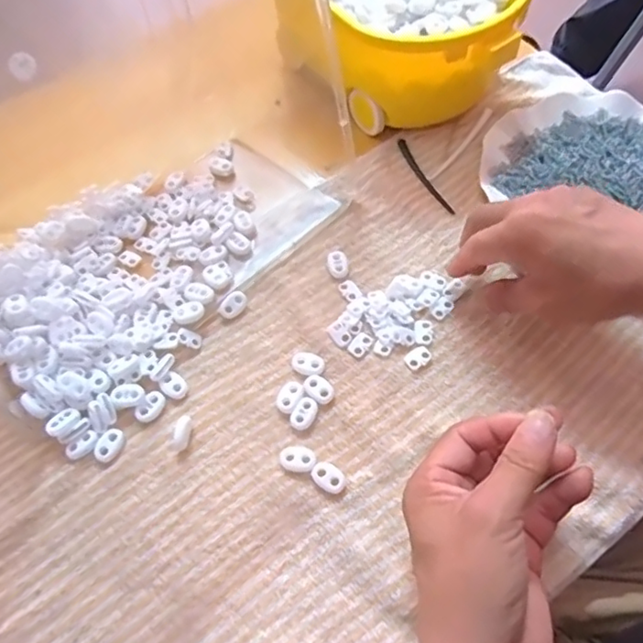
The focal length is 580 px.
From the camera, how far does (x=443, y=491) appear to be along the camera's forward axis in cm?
30.1

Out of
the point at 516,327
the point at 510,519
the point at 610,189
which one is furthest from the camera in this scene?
the point at 610,189

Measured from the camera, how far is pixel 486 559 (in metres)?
0.259

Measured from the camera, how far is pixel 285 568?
34.5 cm

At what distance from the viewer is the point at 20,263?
418 millimetres

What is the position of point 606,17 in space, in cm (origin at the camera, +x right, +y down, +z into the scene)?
(51.8, -55.1, 105.9)

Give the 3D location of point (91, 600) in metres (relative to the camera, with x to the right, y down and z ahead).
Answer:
(-0.136, 0.164, 0.344)

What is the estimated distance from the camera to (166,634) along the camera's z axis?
33.2 centimetres

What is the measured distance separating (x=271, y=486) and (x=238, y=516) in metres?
0.027

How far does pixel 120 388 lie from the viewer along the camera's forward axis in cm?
39.5

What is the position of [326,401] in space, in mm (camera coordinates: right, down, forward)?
(3, 54, 391)

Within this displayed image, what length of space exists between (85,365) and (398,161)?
11.55 inches

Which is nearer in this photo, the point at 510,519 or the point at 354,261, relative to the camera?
the point at 510,519

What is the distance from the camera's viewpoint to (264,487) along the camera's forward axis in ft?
1.210

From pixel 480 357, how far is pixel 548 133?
209mm

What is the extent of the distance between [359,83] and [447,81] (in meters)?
0.071

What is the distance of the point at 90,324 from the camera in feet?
1.347

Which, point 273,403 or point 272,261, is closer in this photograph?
point 273,403

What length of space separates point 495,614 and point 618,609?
0.478ft

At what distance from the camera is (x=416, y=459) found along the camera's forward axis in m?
0.372

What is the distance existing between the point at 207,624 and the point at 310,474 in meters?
0.102

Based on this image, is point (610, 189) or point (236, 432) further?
point (610, 189)

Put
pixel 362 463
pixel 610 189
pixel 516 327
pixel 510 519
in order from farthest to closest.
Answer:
1. pixel 610 189
2. pixel 516 327
3. pixel 362 463
4. pixel 510 519
